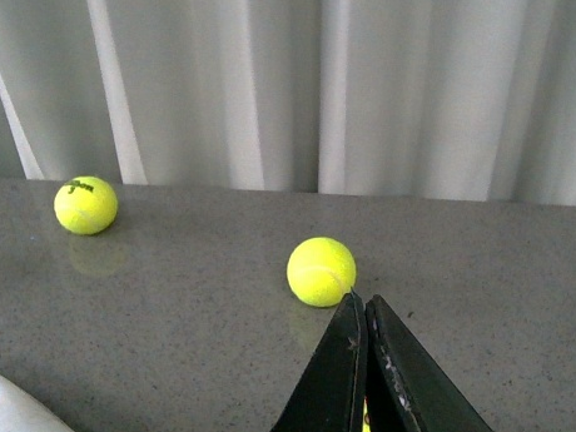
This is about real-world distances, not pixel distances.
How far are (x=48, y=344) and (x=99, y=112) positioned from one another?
13.73 inches

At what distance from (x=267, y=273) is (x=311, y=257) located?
90mm

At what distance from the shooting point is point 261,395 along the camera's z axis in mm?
416

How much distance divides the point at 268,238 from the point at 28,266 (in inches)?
10.67

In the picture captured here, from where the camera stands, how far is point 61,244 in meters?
0.603

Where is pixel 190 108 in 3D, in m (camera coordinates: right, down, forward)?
(-0.132, -0.147, 0.682)

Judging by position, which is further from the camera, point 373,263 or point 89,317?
point 373,263

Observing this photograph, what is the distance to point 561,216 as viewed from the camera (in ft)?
2.074

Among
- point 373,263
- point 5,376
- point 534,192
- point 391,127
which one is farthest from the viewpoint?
point 534,192

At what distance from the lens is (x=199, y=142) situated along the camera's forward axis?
71.1 centimetres

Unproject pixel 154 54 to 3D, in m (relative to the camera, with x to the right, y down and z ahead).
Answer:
(-0.166, -0.202, 0.622)

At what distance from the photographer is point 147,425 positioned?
39.7 cm

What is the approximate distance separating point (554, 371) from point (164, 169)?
0.539 m

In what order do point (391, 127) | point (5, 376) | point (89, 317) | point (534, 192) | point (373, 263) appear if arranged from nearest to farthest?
point (5, 376), point (89, 317), point (373, 263), point (391, 127), point (534, 192)

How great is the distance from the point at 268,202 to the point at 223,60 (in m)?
0.191

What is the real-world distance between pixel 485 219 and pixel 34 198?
60.3 centimetres

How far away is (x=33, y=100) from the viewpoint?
669mm

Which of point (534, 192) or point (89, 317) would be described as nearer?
point (89, 317)

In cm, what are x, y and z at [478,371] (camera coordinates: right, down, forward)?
(16.6, 13.5, 43.1)

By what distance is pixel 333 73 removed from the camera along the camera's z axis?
59.2 cm

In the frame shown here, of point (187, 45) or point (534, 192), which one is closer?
point (187, 45)

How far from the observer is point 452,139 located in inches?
24.90

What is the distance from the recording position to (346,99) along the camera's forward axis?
1.975 ft
